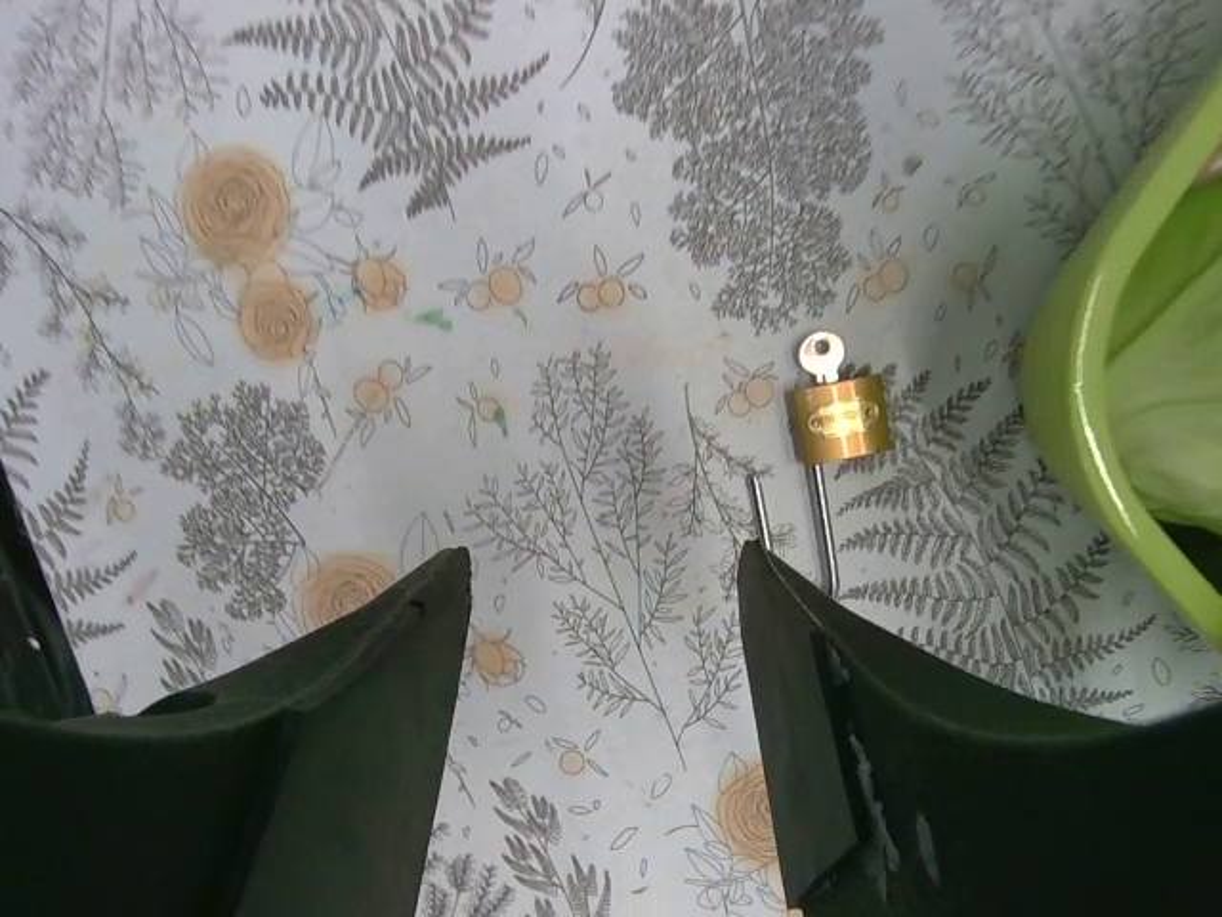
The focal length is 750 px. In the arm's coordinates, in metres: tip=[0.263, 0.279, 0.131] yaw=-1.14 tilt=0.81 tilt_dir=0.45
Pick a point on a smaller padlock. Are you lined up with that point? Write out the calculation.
Smaller padlock: at (841, 419)
Spot straight below the gripper: (616, 502)
Gap right in the picture ≈ 0.074 m
Gap up in the picture ≈ 0.029 m
Picture right, in the arm's axes = (cos(yaw), sin(yaw)) = (cos(-1.14), sin(-1.14)) = (0.418, -0.909)
Picture up, in the arm's axes = (-sin(yaw), cos(yaw)) = (0.909, 0.418)
Move = gap right × picture right + gap up × picture up = 0.074 × (0.418, -0.909) + 0.029 × (0.909, 0.418) = (0.057, -0.055) m
New position = tip + move = (0.263, 0.279) + (0.057, -0.055) = (0.320, 0.224) m
Length of the move = √(0.057² + (-0.055)²) = 0.079 m
Lined up (within 0.02 m)? 0.079 ≥ 0.02, so no
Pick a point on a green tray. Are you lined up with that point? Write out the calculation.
Green tray: at (1066, 365)
Spot straight below the gripper: (616, 502)
Gap right in the picture ≈ 0.110 m
Gap up in the picture ≈ 0.042 m
Picture right, in the arm's axes = (cos(yaw), sin(yaw)) = (cos(-1.14), sin(-1.14)) = (0.418, -0.909)
Picture up, in the arm's axes = (-sin(yaw), cos(yaw)) = (0.909, 0.418)
Move = gap right × picture right + gap up × picture up = 0.110 × (0.418, -0.909) + 0.042 × (0.909, 0.418) = (0.084, -0.082) m
New position = tip + move = (0.263, 0.279) + (0.084, -0.082) = (0.347, 0.197) m
Length of the move = √(0.084² + (-0.082)²) = 0.117 m
Lined up (within 0.02 m)? 0.117 ≥ 0.02, so no
